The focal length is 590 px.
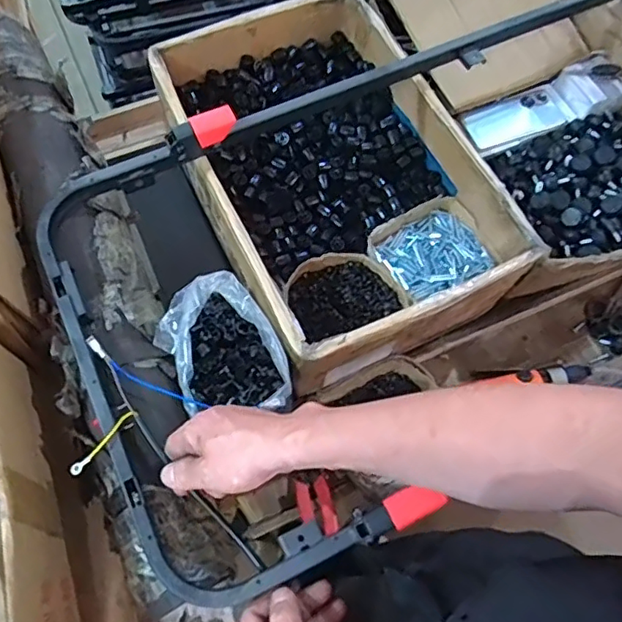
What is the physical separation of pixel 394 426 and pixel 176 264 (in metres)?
0.732

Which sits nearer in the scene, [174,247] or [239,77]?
[239,77]

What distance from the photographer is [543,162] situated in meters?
0.894

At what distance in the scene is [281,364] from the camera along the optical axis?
2.160 feet

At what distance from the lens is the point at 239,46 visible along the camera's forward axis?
2.944 ft

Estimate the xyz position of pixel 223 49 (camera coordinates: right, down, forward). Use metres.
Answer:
(-0.136, -0.410, 0.884)

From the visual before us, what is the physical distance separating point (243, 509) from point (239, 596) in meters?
0.267

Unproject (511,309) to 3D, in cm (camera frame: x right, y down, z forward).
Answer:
(30.6, -0.4, 92.9)

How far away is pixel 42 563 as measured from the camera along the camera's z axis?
0.562m

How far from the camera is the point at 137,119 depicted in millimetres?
1025

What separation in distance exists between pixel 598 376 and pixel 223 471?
0.586 m

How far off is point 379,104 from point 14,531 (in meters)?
0.752

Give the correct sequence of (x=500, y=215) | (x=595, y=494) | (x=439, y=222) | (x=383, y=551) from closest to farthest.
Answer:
(x=595, y=494) < (x=383, y=551) < (x=500, y=215) < (x=439, y=222)

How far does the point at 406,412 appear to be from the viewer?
19.10 inches

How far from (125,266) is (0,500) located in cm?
28.5

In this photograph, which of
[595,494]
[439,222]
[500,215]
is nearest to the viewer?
[595,494]

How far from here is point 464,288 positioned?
2.348 ft

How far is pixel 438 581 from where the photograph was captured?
57.6 centimetres

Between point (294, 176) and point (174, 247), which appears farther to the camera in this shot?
point (174, 247)

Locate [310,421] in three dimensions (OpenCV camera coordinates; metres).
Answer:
(-0.001, 0.092, 0.503)

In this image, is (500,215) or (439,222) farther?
(439,222)

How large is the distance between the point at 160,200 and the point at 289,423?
68.9cm

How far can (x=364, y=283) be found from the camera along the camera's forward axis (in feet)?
2.699
